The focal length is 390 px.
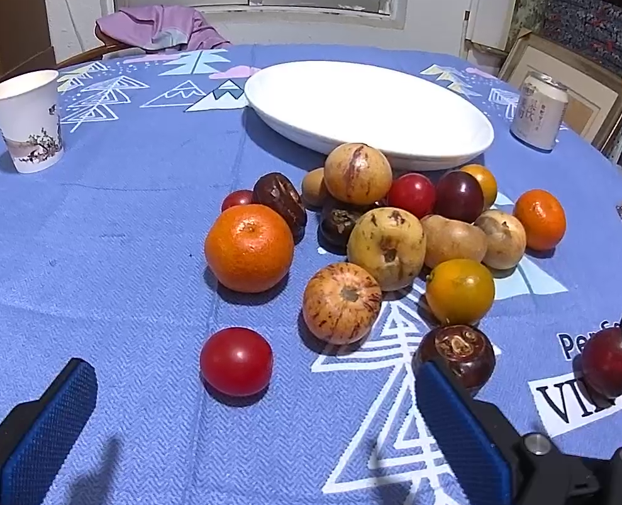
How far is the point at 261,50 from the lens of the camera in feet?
1.92

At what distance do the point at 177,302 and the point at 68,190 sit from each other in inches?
6.26

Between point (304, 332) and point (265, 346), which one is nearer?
point (265, 346)

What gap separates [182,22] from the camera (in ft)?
3.17

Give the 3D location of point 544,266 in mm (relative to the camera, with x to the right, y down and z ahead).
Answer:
(179, 10, 255)

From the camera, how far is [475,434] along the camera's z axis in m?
0.08

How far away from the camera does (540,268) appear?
0.25 metres

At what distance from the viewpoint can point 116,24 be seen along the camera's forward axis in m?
0.93

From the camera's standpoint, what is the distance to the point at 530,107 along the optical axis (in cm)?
40.3

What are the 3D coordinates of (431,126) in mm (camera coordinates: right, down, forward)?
(139, -140, 405)

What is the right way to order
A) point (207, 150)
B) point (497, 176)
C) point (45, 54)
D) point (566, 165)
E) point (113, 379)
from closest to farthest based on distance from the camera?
1. point (113, 379)
2. point (207, 150)
3. point (497, 176)
4. point (566, 165)
5. point (45, 54)

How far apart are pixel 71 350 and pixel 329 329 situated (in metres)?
0.13

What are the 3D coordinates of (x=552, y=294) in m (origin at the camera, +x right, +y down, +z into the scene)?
(0.172, 0.028, 0.234)

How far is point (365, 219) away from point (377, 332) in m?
0.06

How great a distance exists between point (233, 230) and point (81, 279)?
3.97 inches

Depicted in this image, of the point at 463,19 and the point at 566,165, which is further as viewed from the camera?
the point at 463,19

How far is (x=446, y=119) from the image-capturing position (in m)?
0.41

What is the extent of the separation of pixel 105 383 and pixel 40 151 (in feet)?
0.81

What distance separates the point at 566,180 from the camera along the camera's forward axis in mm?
376

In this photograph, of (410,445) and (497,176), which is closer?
(410,445)

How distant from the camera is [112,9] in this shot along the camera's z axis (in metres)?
1.15

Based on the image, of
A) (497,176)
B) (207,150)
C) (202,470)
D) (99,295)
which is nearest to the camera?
(202,470)

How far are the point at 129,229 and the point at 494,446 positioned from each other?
0.24 metres
